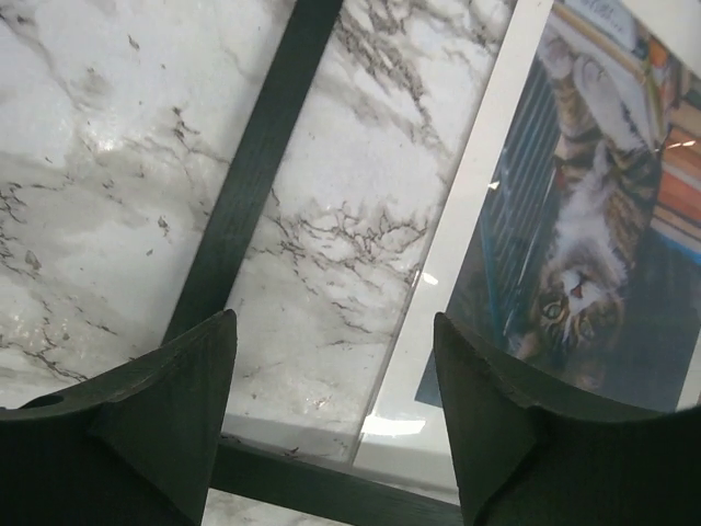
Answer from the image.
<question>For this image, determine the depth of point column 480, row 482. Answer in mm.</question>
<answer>About 96 mm</answer>
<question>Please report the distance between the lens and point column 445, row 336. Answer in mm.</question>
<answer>About 130 mm</answer>
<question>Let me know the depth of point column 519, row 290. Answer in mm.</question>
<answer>About 285 mm</answer>
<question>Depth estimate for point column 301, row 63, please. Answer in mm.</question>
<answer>About 220 mm</answer>
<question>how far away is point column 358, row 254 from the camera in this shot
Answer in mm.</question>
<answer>About 240 mm</answer>
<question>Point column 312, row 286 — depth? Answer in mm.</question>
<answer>About 232 mm</answer>
